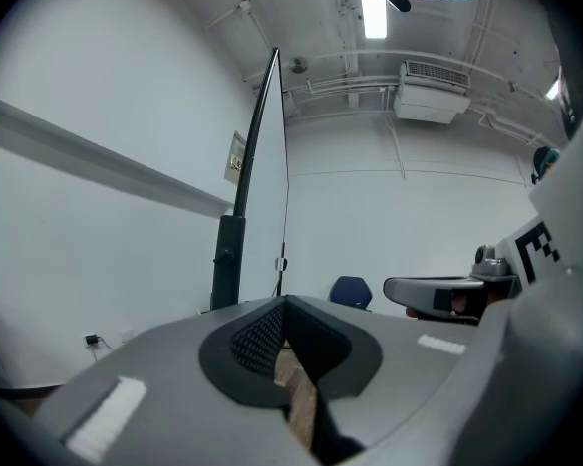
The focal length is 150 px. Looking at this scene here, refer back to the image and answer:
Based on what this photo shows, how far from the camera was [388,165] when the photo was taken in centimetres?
174.2

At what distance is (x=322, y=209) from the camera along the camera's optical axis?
6.472 feet

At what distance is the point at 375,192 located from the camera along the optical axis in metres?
1.779

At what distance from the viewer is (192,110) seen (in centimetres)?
80.4

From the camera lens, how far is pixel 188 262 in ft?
3.625

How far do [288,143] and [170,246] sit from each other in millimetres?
2186

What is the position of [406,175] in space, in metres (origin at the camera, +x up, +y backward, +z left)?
(0.750, -1.662, -1.543)

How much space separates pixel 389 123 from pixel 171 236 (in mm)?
2991

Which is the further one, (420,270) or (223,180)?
(420,270)

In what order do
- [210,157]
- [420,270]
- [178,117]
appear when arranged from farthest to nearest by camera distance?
1. [420,270]
2. [210,157]
3. [178,117]

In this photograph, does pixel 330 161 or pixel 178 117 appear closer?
pixel 178 117

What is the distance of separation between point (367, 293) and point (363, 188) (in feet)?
4.262

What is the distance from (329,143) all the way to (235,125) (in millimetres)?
1366

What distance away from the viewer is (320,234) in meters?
1.951

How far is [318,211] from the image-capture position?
1985 mm

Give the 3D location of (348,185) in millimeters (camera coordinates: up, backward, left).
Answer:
(629, -1890, -763)

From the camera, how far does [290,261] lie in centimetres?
203.2

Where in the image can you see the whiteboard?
[269,161]
